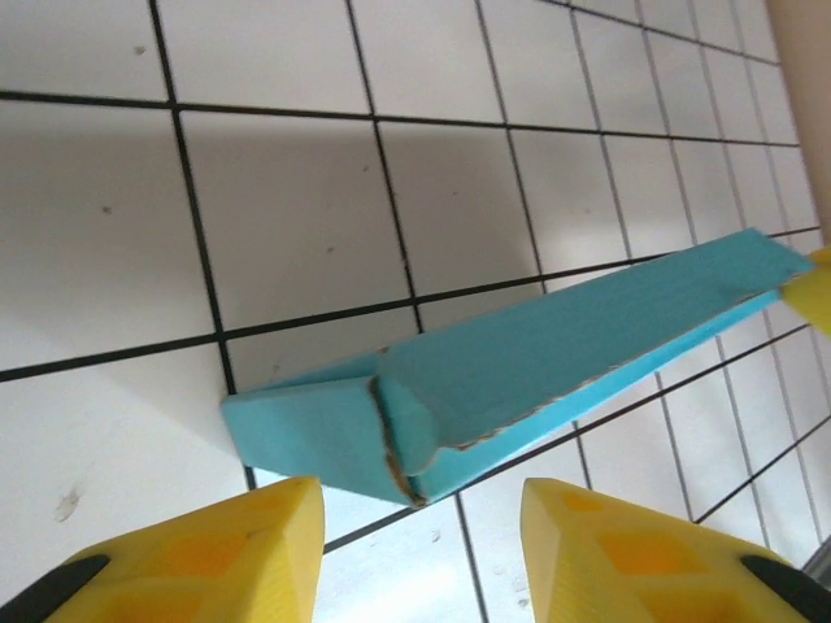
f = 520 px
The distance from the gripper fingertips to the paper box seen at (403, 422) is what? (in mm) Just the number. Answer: 15
